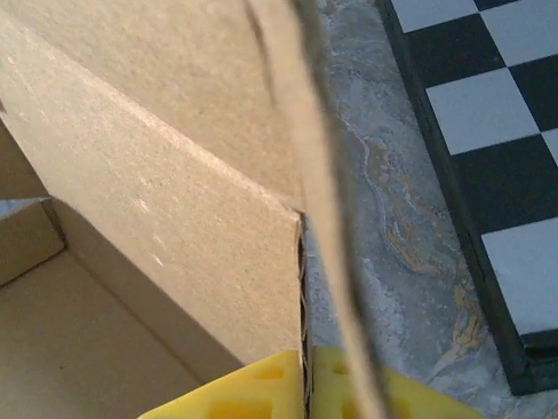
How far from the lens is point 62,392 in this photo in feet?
0.703

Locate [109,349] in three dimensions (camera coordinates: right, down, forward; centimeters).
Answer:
(-8.3, 6.8, 22.2)

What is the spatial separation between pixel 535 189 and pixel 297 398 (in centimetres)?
15.5

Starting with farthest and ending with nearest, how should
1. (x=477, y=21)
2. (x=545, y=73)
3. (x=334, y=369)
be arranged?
(x=477, y=21)
(x=545, y=73)
(x=334, y=369)

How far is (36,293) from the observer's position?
0.252 m

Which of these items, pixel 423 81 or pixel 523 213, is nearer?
pixel 523 213

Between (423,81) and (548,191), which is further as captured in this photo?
(423,81)

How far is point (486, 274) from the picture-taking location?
0.178 metres

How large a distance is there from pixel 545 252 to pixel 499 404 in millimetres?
70

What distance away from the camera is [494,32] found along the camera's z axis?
0.715 feet

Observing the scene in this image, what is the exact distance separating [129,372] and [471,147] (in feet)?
0.620

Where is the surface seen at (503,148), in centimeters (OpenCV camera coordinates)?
(9.9, -2.7, 19.1)

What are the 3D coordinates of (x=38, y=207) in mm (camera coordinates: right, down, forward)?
(-126, -1, 239)

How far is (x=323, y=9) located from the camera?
12.37 inches

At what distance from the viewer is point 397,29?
240 millimetres

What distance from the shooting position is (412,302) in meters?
0.213

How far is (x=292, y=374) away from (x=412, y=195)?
17.5 centimetres

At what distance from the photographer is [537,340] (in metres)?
0.155

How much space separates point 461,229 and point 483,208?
2.5 cm

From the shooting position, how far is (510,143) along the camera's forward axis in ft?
0.625

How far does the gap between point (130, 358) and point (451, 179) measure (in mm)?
172

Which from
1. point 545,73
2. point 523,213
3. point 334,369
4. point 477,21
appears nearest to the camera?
point 334,369

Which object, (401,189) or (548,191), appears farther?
(401,189)
